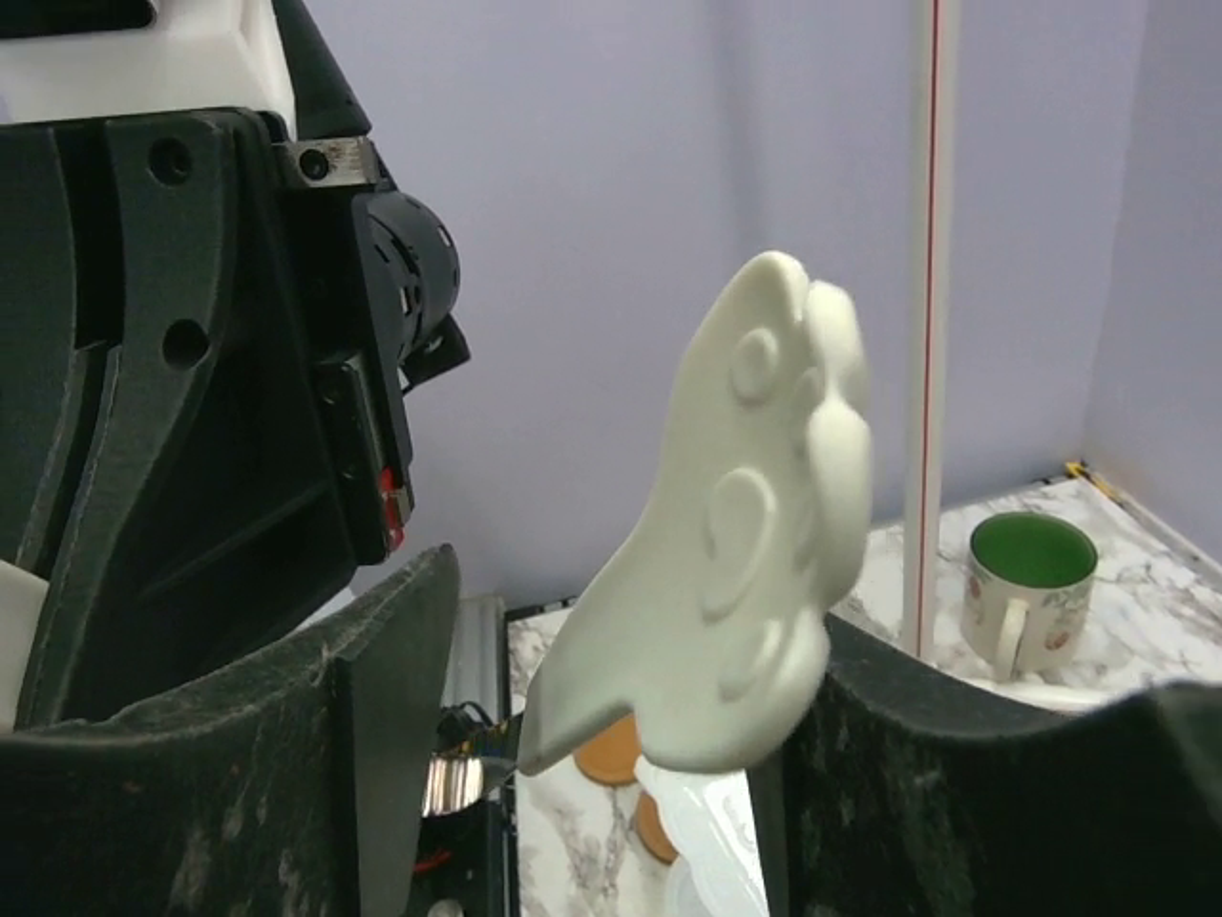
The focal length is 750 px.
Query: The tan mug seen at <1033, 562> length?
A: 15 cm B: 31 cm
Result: A
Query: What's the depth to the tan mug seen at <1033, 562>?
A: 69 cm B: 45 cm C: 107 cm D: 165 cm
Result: A
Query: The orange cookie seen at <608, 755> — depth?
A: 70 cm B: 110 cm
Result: A
